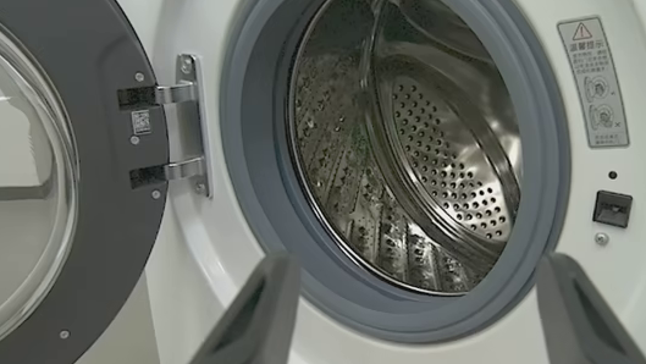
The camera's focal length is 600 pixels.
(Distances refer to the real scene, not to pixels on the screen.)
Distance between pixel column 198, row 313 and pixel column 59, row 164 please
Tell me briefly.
I get 22.1 centimetres.
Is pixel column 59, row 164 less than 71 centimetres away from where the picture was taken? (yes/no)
Yes
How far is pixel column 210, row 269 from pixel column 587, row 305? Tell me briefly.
Around 56.8 centimetres, point to point.
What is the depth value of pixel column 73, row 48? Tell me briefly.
Roughly 51.4 centimetres from the viewpoint.
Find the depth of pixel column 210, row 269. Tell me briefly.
Approximately 62.9 centimetres.
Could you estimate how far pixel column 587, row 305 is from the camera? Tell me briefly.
8.7 centimetres or so.
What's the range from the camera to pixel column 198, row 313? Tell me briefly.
I'd say 65.2 centimetres.
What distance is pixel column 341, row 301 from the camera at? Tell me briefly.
Roughly 54.4 centimetres.
